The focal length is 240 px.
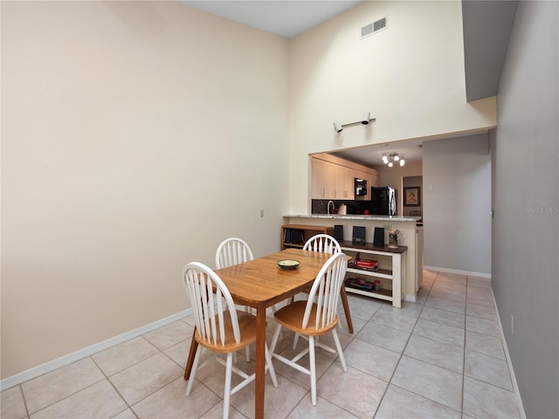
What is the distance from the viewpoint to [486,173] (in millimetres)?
3928

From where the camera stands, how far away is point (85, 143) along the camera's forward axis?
2043 mm

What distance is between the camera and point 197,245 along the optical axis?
2.86 m

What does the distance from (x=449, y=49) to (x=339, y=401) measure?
144 inches

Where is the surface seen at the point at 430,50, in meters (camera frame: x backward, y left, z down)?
(-2.86, -1.80, -1.91)

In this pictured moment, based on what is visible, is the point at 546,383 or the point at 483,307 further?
the point at 483,307

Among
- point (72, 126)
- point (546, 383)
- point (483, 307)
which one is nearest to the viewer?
point (546, 383)

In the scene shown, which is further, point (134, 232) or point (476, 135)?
point (476, 135)

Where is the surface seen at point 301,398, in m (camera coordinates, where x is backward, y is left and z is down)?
(-1.57, -0.15, 1.24)

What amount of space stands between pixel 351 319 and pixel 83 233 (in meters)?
2.68

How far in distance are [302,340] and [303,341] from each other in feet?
0.10

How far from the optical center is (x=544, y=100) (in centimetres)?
104

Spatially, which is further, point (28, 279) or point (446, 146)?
point (446, 146)

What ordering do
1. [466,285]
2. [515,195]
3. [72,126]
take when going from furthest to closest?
[466,285] → [72,126] → [515,195]

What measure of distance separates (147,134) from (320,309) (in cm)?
231

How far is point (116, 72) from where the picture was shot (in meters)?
2.22

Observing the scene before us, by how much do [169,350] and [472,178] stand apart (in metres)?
4.97

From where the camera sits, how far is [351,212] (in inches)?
239

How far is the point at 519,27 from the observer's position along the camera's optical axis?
1.48 meters

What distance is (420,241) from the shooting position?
11.7 feet

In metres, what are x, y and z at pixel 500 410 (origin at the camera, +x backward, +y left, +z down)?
(-1.45, -1.34, 1.22)

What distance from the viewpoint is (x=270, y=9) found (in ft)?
10.6

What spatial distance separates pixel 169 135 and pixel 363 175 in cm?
548
